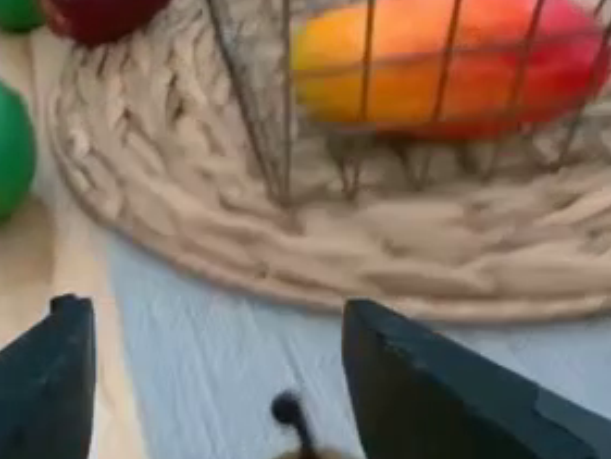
What is the distance between the camera and the surface at (133, 436)? 221 millimeters
I'm wondering how far the surface at (503, 149) is from the surface at (133, 436). 187 millimeters
How far does the camera sit from the surface at (503, 149)? 308 millimeters
